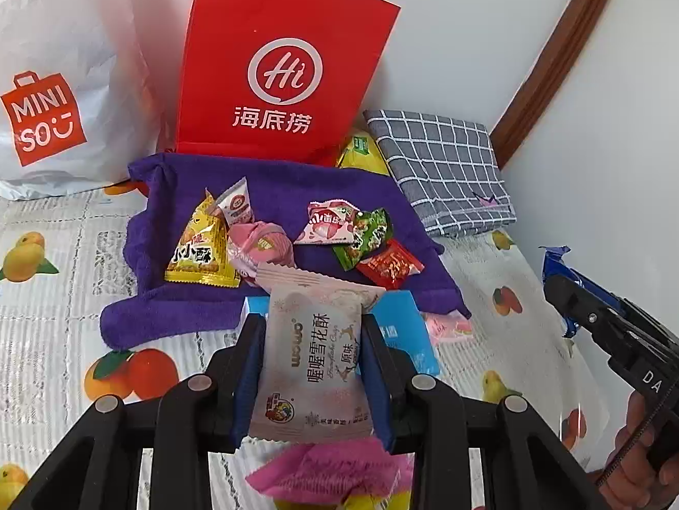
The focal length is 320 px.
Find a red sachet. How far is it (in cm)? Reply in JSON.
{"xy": [390, 266], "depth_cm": 35.2}
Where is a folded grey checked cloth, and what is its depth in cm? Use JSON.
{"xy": [438, 174], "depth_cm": 50.7}
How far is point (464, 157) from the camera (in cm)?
56.3
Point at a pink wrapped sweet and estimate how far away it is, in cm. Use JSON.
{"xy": [261, 246], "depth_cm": 25.4}
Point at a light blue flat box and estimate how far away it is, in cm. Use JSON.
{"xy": [405, 338], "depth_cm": 24.5}
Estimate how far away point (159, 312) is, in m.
0.222
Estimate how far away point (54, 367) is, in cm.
18.3
